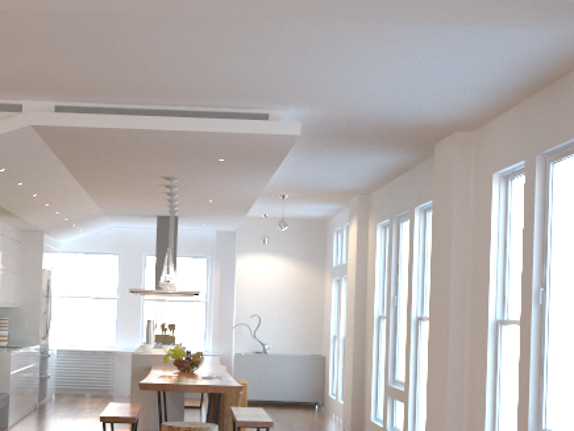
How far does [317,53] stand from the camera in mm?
6230

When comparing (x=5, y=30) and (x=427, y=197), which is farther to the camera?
(x=427, y=197)

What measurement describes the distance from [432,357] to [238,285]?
8212 mm

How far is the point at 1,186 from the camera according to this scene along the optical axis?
32.6ft

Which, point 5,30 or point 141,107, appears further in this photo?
point 141,107

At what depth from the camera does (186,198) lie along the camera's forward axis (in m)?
12.5

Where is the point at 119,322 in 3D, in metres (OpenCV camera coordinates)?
(-2.54, 1.61, 17.46)

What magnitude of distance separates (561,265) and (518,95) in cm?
113

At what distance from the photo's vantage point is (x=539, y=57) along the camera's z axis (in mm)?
6220

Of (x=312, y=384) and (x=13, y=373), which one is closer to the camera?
(x=13, y=373)

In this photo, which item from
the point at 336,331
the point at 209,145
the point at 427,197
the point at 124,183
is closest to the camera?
the point at 209,145

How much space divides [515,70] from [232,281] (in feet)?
37.3

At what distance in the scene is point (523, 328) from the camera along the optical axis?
7.21 m

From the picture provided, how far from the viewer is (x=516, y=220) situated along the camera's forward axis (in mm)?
7894

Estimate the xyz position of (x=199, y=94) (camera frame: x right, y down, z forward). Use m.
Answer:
(-0.56, -0.77, 7.46)

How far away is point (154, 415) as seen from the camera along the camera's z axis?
41.4 ft

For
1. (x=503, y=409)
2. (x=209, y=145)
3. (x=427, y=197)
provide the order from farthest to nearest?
(x=427, y=197)
(x=209, y=145)
(x=503, y=409)

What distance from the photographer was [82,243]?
57.4 ft

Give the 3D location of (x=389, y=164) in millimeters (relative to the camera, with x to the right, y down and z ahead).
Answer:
(911, -456, 10654)

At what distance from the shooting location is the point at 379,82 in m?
6.96

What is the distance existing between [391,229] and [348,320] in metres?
2.20

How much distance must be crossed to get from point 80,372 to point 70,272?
154cm

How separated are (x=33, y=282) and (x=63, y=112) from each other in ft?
24.0
